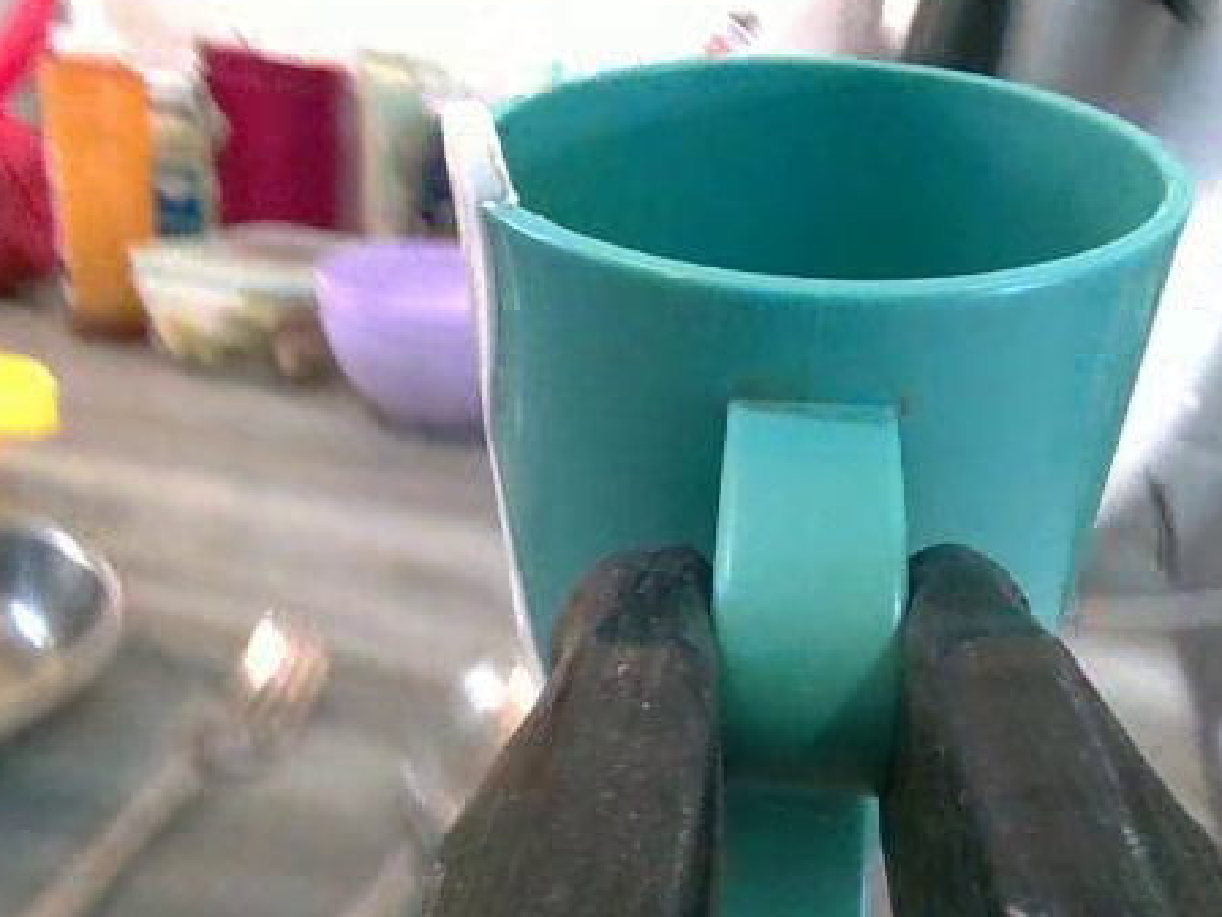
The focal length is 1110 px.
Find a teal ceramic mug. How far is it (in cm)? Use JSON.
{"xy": [815, 311], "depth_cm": 9.2}
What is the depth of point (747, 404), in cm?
9.6
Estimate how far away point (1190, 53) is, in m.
0.49
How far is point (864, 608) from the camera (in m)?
0.08
